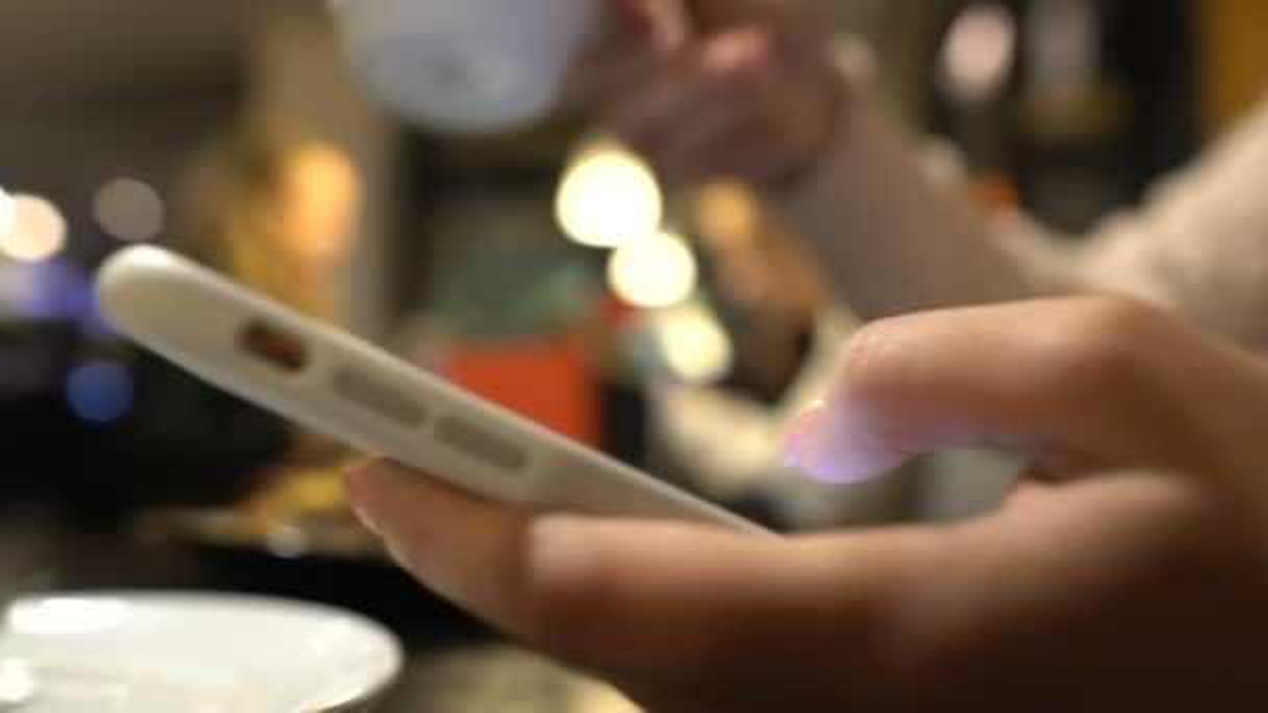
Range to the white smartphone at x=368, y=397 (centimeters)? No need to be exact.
25
